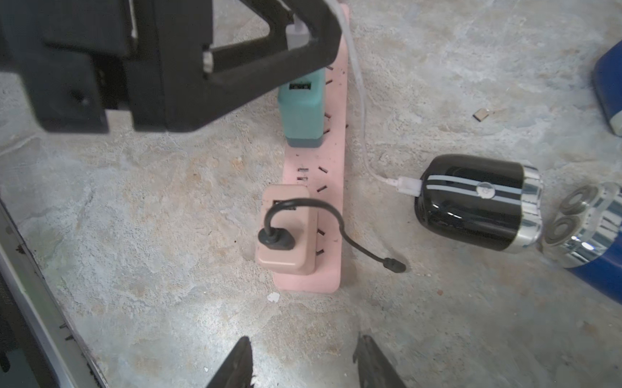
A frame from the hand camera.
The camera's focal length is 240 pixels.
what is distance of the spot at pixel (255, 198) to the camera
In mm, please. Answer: 203
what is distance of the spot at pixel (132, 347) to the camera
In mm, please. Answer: 174
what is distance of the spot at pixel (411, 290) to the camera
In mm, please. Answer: 170
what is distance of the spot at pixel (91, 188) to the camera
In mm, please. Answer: 223
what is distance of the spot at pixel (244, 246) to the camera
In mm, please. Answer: 191
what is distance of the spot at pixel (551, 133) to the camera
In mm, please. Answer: 198
